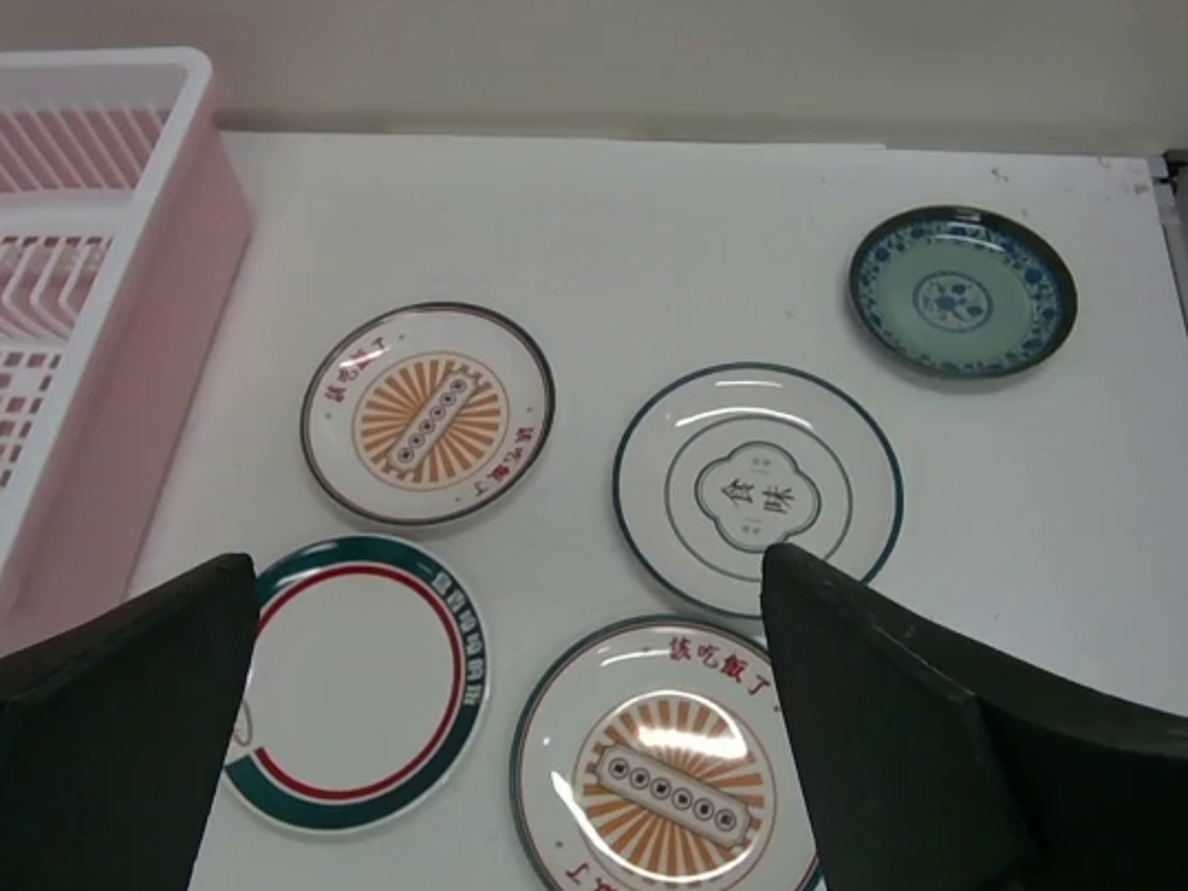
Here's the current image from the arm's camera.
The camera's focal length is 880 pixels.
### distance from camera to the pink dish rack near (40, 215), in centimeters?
The distance between the lens and the pink dish rack near (40, 215) is 73.2 cm.

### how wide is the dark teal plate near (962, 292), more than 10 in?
no

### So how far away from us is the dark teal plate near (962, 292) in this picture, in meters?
Looking through the camera, the dark teal plate near (962, 292) is about 0.617 m away.

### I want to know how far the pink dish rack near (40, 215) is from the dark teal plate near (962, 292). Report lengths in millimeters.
The distance separating the pink dish rack near (40, 215) and the dark teal plate near (962, 292) is roughly 738 mm.

